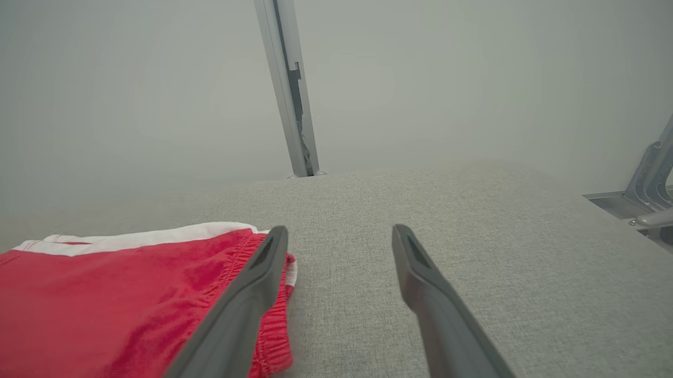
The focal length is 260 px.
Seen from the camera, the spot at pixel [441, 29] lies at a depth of 531 mm.
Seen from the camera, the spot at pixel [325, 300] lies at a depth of 192 mm.
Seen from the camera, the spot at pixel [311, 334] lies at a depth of 171 mm.
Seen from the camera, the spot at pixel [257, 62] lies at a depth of 557 mm.
